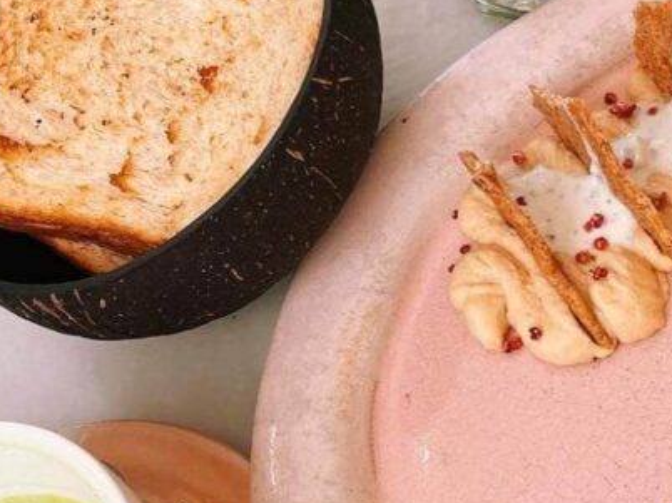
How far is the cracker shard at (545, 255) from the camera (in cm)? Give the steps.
Opposite edges: (465, 151), (609, 352)
Actual size ≈ 6.5 cm
Size in pixels = √((609 - 465)² + (352 - 151)²) = 247 px
Focal length ≈ 1930 px
Distance from the camera = focal length × actual size / size in pixels = 1930 × 6.5 / 247 = 50.8 cm
